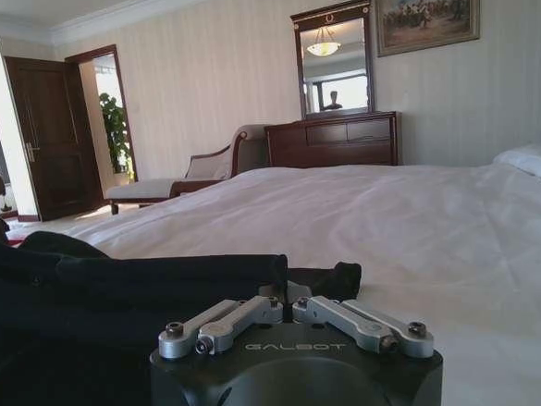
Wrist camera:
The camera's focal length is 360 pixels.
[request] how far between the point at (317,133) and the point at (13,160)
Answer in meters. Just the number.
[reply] 3.89
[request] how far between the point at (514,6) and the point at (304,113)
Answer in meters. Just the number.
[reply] 1.85
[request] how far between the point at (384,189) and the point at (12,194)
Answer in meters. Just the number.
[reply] 5.23
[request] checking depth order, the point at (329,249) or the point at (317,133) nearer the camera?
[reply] point at (329,249)
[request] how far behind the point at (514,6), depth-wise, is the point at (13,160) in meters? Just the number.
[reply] 1.66
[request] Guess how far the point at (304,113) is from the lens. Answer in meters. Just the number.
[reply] 3.62
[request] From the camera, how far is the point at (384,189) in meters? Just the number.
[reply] 0.91
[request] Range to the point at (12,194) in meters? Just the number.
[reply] 4.64
